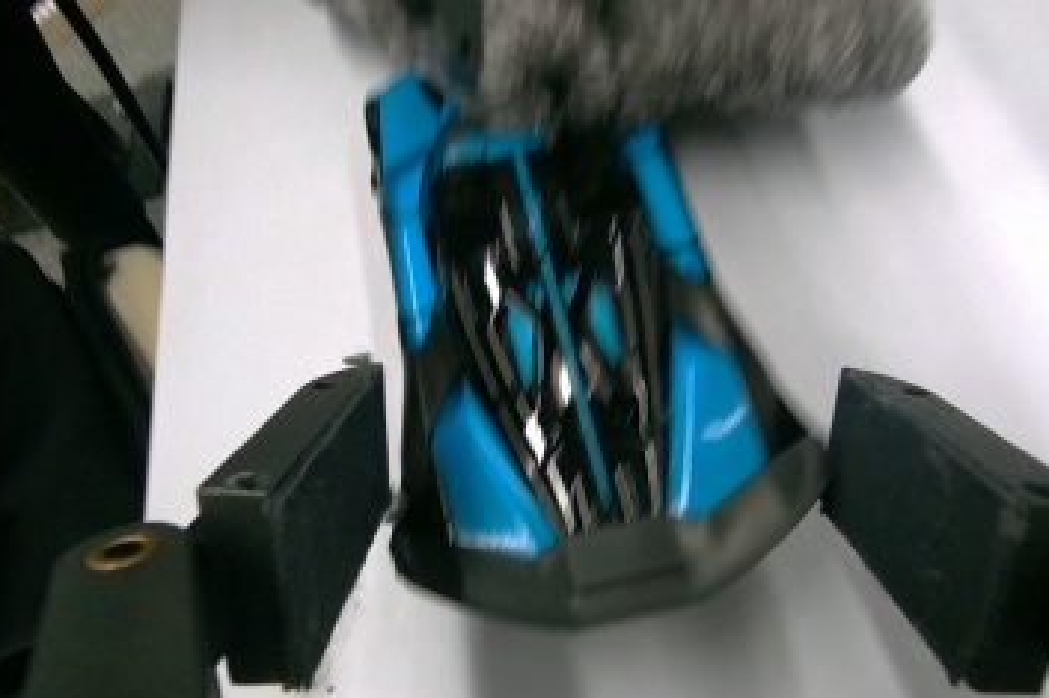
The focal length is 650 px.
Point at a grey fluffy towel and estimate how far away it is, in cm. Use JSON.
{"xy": [583, 63], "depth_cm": 12.0}
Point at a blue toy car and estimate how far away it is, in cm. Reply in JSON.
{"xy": [616, 464], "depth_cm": 9.3}
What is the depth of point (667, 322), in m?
0.113
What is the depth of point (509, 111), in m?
0.123
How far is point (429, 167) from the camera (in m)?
0.135
